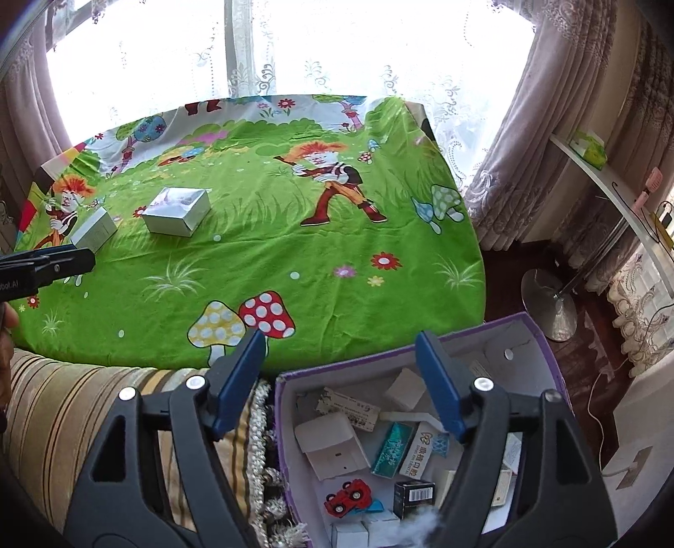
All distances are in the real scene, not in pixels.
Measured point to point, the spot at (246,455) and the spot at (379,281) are 219 millimetres apart.
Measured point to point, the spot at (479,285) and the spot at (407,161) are 228 millimetres apart.
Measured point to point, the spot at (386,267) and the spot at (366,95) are 588 millimetres apart.
